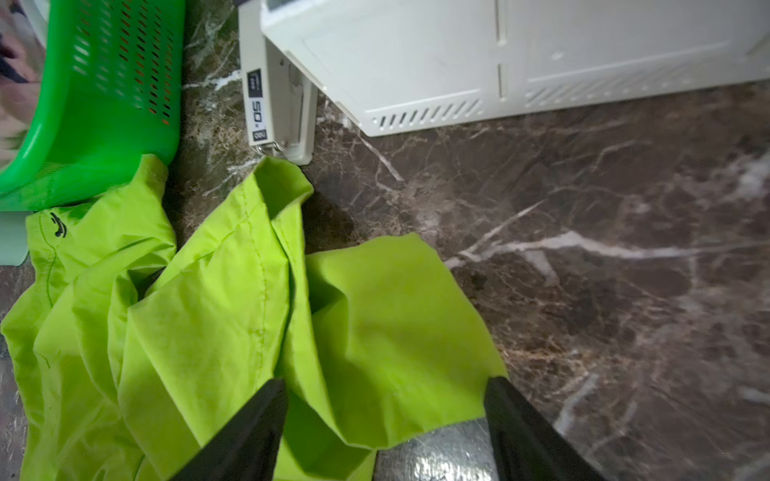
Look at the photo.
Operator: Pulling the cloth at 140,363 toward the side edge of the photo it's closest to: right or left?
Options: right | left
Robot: left
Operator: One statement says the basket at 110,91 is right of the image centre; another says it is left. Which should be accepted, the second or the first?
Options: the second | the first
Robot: the second
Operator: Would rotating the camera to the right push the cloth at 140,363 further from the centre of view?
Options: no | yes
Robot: yes
